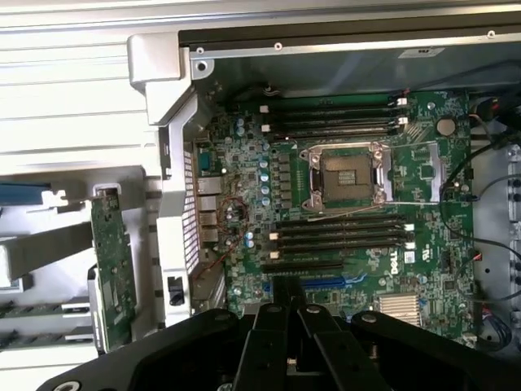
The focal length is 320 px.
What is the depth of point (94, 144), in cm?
37.2
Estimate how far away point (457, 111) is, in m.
0.358
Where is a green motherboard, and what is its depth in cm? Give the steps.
Position in the image: (299, 170)
Edge pixels: (214, 223), (439, 218)
Size in the image = √((439 - 214)² + (223 - 218)²) = 225 px
Real size ≈ 25.6 cm
Distance from the camera = focal length × real size / size in the image = 320 × 25.6 / 225 = 36.4 cm
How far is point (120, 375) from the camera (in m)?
0.075
